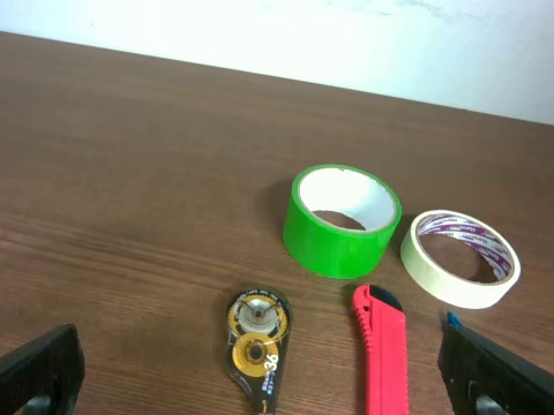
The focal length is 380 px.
After a horizontal flip of this photo, the green tape roll @ (338, 251) would be on which side of the gripper: left or right?
left
Using column numbers that increase to the right, is the column of the green tape roll @ (338, 251) the smaller number compared with the white tape roll @ (469, 294)?
yes
If the white tape roll @ (469, 294) slid a bit leftward in the camera's view, would the room between it and the gripper become smaller or larger?
smaller
